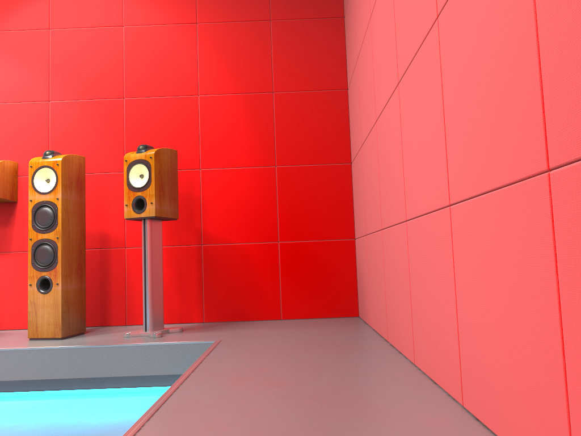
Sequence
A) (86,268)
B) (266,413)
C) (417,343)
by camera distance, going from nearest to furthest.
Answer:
(266,413)
(417,343)
(86,268)

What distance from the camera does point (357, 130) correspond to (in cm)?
298

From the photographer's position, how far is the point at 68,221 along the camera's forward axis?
2817 millimetres

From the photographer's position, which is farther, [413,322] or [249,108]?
[249,108]

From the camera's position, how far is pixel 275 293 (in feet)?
10.7

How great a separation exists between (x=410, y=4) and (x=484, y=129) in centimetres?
76

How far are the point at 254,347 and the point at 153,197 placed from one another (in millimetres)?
1018

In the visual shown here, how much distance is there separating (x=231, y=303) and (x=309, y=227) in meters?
0.70

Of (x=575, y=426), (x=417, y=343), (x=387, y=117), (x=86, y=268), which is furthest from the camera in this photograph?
(x=86, y=268)

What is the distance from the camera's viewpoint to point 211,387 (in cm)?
154

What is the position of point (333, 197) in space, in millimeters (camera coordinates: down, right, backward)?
(-132, 284, -3297)

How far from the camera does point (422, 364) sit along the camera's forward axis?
5.32 feet

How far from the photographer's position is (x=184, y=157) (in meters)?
3.33

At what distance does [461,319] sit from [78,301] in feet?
7.61

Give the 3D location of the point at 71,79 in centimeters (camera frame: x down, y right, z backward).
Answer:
(-93, -147, -338)

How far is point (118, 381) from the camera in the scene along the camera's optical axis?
263cm

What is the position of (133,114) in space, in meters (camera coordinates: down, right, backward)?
(-0.69, -1.05, -3.36)

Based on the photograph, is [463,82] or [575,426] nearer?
[575,426]

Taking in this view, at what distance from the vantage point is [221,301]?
128 inches

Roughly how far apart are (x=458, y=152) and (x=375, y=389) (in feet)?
2.33

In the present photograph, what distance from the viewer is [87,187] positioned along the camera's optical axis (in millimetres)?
3317

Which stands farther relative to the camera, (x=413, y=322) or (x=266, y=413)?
(x=413, y=322)

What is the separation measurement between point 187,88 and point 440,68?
7.76 feet
